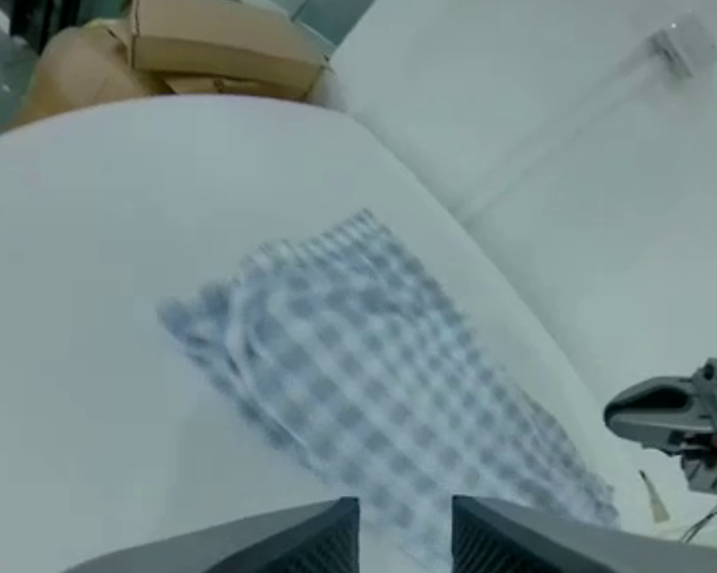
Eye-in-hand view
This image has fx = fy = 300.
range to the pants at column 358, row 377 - 19.1 cm
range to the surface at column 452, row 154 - 50.5 cm
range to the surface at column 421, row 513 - 14.8 cm
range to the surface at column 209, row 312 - 16.6 cm
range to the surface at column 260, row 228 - 23.0 cm
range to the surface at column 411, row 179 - 49.8 cm
